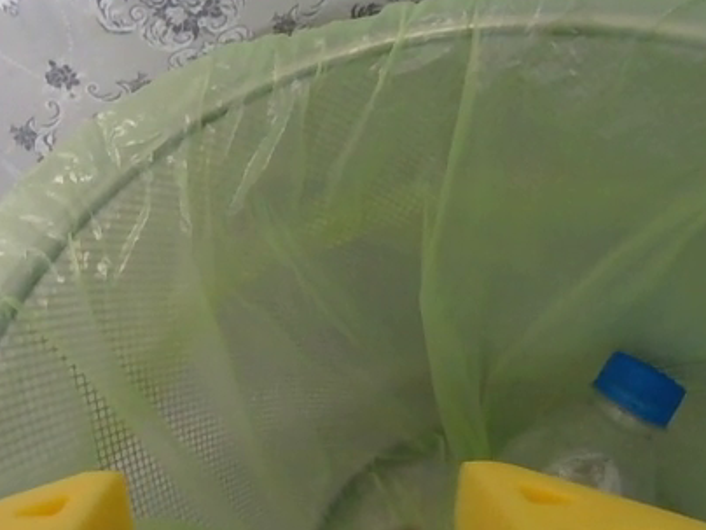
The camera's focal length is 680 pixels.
(1) After a vertical cut through the gripper's center, which piece, right or left, should I keep to get rid of the bottle at (600, 441)?
A. left
B. right
Solution: A
(2) If the robot was trying to centre the bottle at (600, 441), did its aim overshoot to the right?
A. yes
B. no
Solution: B
